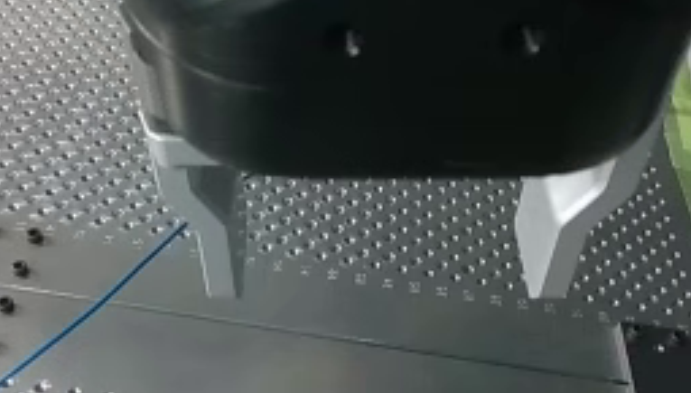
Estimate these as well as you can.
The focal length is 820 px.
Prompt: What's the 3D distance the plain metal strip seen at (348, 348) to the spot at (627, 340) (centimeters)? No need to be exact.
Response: 20 cm

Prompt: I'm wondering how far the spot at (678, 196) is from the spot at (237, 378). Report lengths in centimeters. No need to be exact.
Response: 42 cm

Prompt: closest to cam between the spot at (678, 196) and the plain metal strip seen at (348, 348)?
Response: the plain metal strip seen at (348, 348)

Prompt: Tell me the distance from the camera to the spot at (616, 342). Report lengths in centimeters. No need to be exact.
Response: 58 cm

